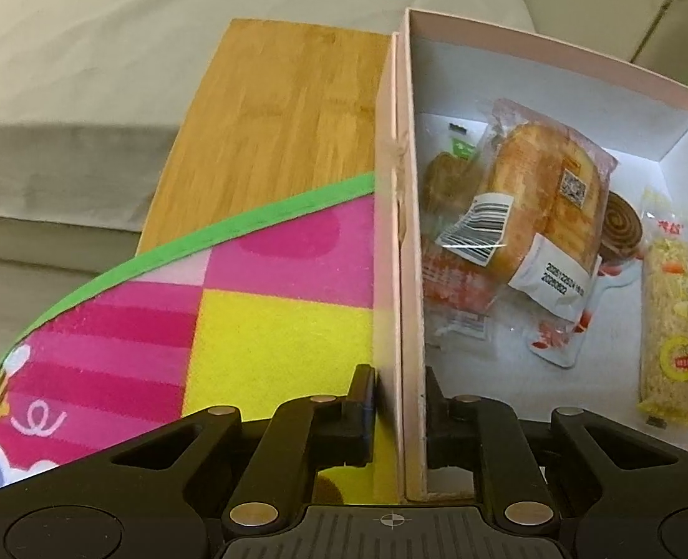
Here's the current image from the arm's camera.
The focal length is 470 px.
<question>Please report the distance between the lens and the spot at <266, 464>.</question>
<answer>From the viewpoint of this photo, the spot at <266, 464> is 7.3 centimetres away.</answer>
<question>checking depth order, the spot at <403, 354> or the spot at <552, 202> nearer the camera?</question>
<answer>Measured from the camera, the closer of the spot at <403, 354> and the spot at <552, 202> is the spot at <403, 354>.</answer>
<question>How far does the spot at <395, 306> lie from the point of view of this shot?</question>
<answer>The distance from the camera to the spot at <395, 306> comes out to 12.5 centimetres.</answer>
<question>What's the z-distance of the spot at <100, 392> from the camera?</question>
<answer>The distance from the camera to the spot at <100, 392> comes out to 13.6 centimetres.</answer>
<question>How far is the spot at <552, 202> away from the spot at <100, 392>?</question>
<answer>The real-world distance between the spot at <552, 202> and the spot at <100, 392> is approximately 16.5 centimetres.</answer>
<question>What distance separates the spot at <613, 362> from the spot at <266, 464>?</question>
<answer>Taking depth into account, the spot at <613, 362> and the spot at <266, 464> are 14.6 centimetres apart.</answer>
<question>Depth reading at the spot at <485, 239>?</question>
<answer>The camera sees the spot at <485, 239> at a depth of 15.0 centimetres.</answer>
